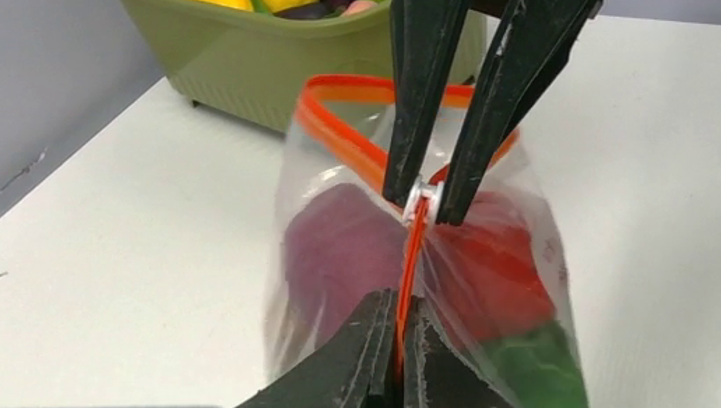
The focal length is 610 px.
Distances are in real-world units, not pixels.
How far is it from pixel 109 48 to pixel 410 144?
2.383 ft

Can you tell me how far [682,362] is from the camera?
15.53 inches

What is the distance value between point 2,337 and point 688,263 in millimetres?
574

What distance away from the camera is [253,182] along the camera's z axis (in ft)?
2.06

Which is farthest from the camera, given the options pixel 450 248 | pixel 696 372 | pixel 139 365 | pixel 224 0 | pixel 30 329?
pixel 224 0

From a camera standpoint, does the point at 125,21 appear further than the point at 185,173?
Yes

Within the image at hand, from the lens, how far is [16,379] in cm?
50.4

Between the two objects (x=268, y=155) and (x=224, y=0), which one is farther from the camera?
(x=268, y=155)

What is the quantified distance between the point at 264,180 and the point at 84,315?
203 mm

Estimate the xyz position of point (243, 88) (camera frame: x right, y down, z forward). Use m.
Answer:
(-0.114, -0.114, 0.623)

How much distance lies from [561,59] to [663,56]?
0.58 meters

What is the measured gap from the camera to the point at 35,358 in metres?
0.52

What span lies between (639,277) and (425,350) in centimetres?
40.5

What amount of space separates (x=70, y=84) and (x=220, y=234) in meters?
0.32

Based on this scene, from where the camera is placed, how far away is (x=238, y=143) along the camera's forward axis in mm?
681

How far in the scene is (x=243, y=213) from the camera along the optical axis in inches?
23.49

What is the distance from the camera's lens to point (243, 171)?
2.110ft

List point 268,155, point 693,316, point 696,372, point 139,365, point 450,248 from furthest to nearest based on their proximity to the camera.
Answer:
point 268,155, point 139,365, point 693,316, point 696,372, point 450,248

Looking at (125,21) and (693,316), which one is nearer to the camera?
(693,316)

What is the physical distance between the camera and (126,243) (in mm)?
598

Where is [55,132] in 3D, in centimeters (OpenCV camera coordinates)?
(-35.6, -8.3, 75.4)

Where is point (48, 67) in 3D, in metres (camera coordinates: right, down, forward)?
(-0.351, -0.153, 0.730)

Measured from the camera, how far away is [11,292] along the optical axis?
58.0 centimetres
